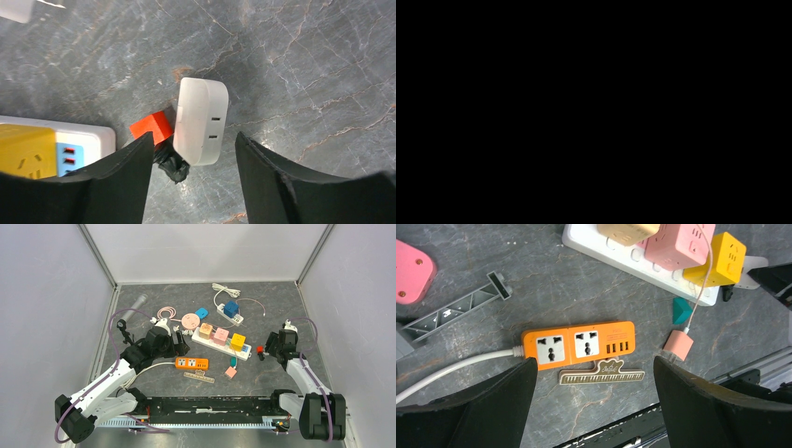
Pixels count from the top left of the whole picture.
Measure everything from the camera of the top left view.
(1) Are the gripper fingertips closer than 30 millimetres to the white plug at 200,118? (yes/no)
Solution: Yes
